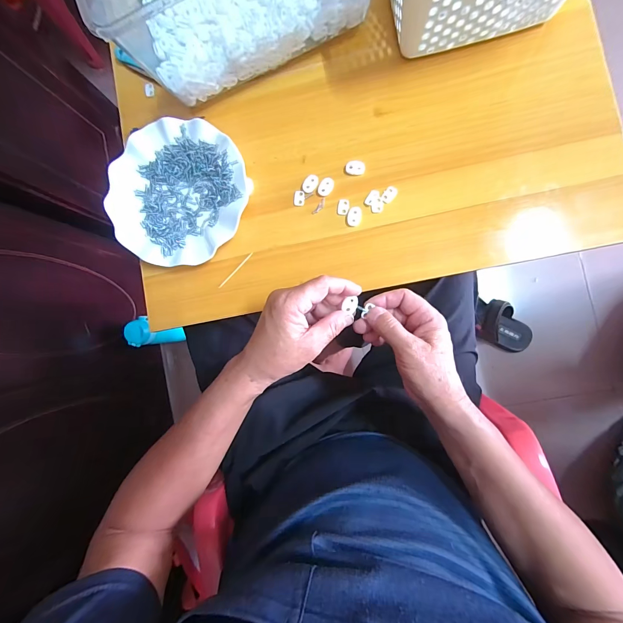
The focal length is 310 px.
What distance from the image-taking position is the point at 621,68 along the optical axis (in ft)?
2.809

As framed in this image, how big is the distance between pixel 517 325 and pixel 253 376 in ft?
2.465

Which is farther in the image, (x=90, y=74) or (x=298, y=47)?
(x=90, y=74)

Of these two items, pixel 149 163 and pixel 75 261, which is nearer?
pixel 149 163

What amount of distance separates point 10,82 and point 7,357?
51.0 cm

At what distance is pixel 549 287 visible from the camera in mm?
807

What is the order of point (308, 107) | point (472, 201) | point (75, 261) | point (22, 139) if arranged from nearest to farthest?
point (472, 201)
point (308, 107)
point (22, 139)
point (75, 261)

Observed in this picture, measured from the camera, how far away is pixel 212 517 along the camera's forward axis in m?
0.402

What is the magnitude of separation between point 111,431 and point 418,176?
888 mm

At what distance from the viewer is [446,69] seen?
36.5 cm

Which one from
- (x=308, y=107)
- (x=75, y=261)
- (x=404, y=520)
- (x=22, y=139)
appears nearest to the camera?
(x=404, y=520)

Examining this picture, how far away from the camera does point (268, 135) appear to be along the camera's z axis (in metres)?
0.400

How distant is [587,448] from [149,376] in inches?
45.62

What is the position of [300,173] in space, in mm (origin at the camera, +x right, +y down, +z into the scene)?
(-14, -174, 388)

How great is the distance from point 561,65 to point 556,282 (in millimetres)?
610

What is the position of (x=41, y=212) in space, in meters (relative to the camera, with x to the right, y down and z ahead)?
(-0.537, -0.196, 0.609)

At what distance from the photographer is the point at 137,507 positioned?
11.84 inches

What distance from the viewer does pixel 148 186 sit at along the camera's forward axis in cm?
40.6

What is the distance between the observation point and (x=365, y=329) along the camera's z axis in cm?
33.8

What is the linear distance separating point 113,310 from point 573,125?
93.1 centimetres

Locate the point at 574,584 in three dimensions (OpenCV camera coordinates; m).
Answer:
(0.222, 0.231, 0.259)

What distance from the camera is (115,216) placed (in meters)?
0.395
